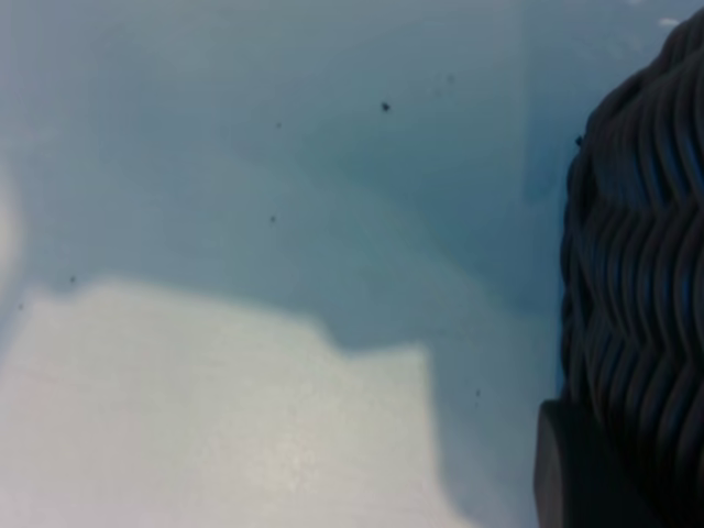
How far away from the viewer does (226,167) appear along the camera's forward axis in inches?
4.48

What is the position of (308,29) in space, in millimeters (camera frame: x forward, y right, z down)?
(108, -10, -42)

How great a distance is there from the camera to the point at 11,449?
0.385 ft

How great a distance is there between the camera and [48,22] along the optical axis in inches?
4.05

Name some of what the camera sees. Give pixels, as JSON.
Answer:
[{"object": "wicker", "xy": [638, 286]}]

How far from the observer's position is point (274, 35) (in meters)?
0.108

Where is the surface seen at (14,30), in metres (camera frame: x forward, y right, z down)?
(0.102, -0.061, -0.039)

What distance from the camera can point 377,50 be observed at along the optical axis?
111 millimetres

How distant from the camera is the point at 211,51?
10.8cm

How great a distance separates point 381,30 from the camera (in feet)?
0.360

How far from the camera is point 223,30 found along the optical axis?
0.353 feet

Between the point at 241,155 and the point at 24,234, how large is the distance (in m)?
0.044
